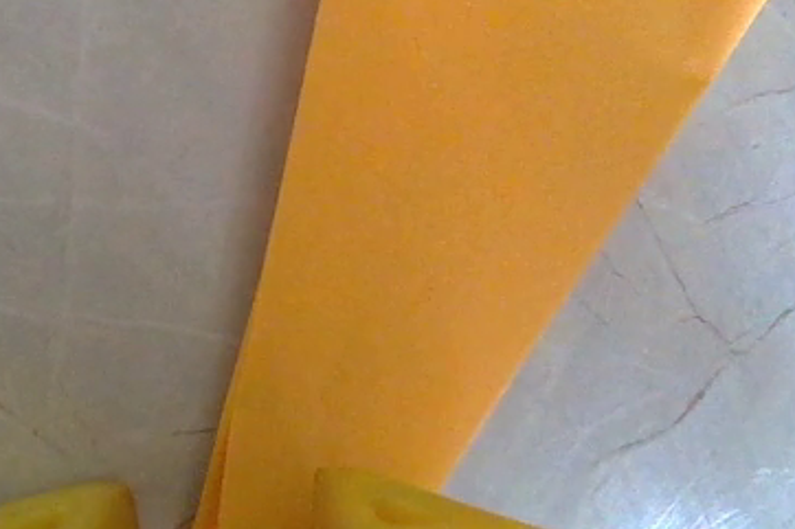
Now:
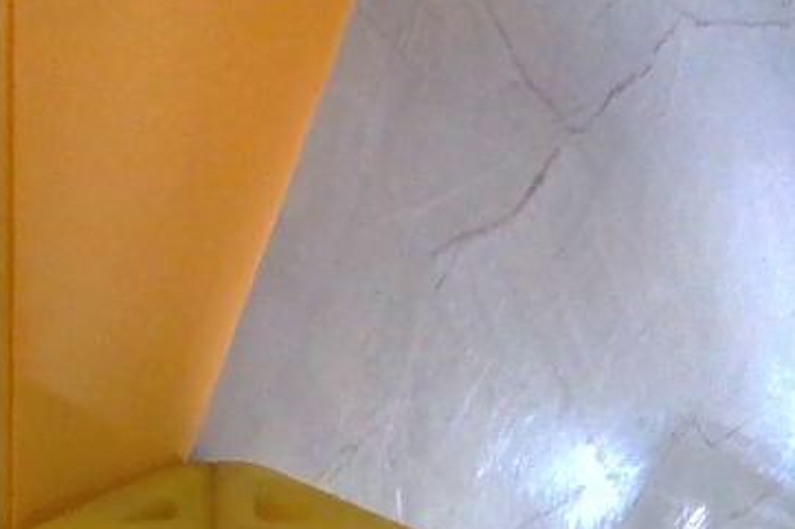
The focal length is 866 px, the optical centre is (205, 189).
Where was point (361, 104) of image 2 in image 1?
[549, 350]
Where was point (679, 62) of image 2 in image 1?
out of view
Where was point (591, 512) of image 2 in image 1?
out of view
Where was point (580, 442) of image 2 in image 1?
out of view
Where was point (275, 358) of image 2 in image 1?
out of view
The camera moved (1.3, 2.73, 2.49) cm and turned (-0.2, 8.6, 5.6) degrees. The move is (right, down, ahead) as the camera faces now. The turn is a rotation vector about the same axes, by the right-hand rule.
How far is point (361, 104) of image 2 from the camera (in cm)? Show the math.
Same point in image 1: (549, 350)
Lens distortion: small
With the camera's turn undone = (549, 350) rotated by (0.2, -8.6, -5.6) degrees = (419, 313)
Disparity in y = 313 - 104 = 209 px
Pixels from centre = 313 - 189 = 124 px
Depth = (focal length * move down - pixels from centre * move ahead) / disparity = (866 * 2.73 - 124 * 2.49) / 209 = (2364.18 - 308.76) / 209 = 2055.42 / 209 = 9.8 cm
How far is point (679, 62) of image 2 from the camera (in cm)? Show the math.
Same point in image 1: out of view, so can't triangulate
Depth ~ 14.3 cm
